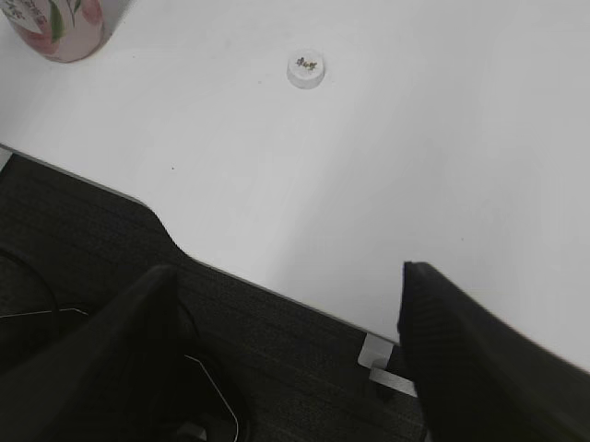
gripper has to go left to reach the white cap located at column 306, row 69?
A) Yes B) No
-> B) No
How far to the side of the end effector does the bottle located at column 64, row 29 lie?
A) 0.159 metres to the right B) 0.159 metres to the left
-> B) 0.159 metres to the left
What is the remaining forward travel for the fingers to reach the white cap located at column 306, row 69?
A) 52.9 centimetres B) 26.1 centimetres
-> B) 26.1 centimetres
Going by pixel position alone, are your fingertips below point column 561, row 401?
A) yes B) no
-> B) no
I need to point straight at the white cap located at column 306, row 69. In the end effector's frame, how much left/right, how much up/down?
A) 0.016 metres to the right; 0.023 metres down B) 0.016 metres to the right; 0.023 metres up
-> B) 0.016 metres to the right; 0.023 metres up
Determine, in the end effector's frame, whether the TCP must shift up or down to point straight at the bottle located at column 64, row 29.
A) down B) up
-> B) up
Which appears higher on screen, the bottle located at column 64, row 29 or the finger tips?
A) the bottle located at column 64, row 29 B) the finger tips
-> A) the bottle located at column 64, row 29
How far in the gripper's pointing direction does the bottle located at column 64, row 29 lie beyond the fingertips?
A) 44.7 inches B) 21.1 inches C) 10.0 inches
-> C) 10.0 inches
